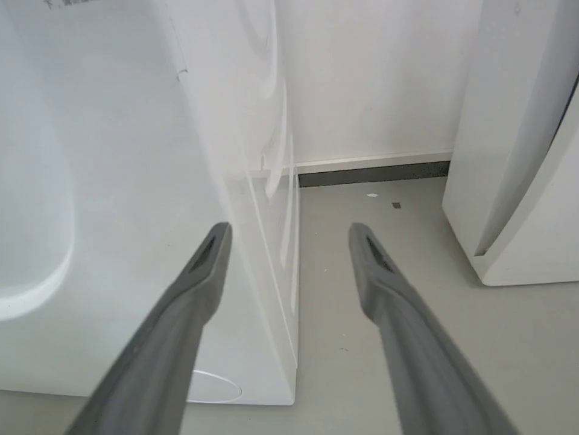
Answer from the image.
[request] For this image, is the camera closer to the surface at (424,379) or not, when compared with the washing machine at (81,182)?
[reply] yes
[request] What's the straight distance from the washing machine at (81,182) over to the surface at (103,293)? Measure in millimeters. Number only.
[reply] 108
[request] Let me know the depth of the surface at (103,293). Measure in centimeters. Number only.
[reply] 22.5
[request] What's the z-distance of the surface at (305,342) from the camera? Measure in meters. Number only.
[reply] 0.459
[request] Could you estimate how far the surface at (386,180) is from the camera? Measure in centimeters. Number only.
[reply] 74.6
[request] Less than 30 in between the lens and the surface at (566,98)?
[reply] yes
